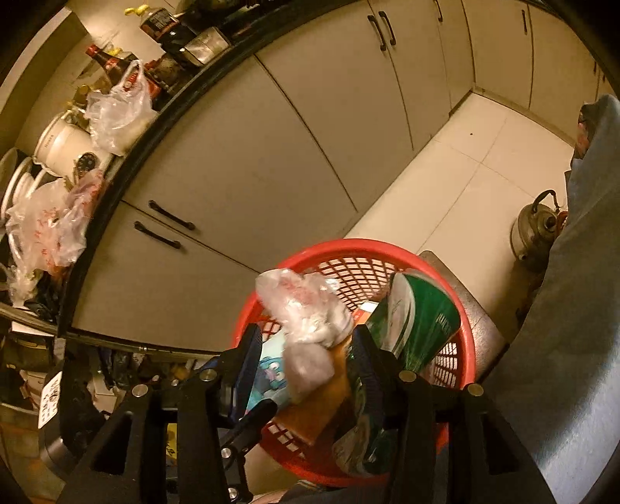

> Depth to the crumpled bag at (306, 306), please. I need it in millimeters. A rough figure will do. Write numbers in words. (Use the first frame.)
one hundred seventy-three millimetres
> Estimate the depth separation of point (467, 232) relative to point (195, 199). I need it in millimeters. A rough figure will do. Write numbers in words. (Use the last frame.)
two hundred sixty-five millimetres
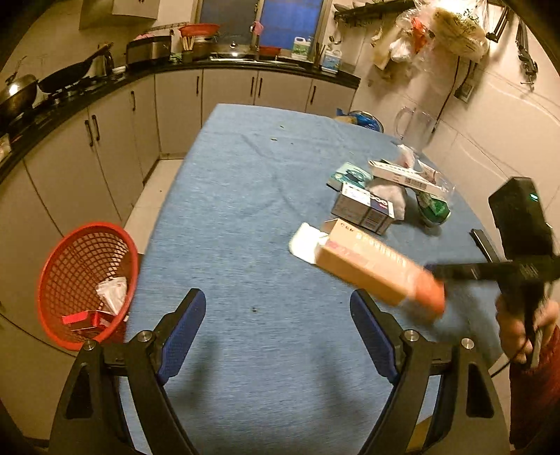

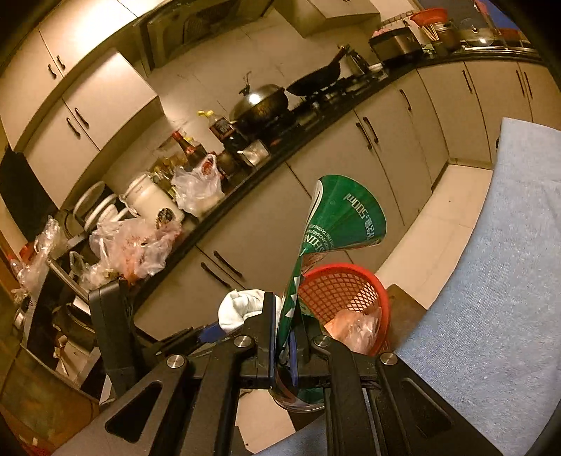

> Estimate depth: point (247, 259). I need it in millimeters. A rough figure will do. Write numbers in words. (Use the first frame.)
six hundred eighty-eight millimetres
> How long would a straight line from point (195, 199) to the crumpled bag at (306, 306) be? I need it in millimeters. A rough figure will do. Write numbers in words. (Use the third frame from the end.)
four hundred twenty millimetres
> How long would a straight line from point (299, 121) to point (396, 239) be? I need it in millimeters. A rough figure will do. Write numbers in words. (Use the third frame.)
seven hundred seventy-nine millimetres
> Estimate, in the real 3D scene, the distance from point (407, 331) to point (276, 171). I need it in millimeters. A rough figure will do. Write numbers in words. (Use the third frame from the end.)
five hundred thirty-four millimetres
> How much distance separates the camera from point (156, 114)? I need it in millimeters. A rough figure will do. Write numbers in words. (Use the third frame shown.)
seven hundred seventy-nine millimetres
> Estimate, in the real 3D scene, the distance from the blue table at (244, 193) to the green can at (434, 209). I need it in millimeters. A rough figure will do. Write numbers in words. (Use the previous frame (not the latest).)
two hundred eighty-four millimetres
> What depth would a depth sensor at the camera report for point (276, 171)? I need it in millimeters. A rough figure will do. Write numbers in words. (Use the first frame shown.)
five hundred fifty-three millimetres
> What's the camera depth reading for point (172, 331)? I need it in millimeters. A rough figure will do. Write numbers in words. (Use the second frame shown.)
seventy-four millimetres
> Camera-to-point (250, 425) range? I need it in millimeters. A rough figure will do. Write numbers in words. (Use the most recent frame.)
eight hundred eleven millimetres
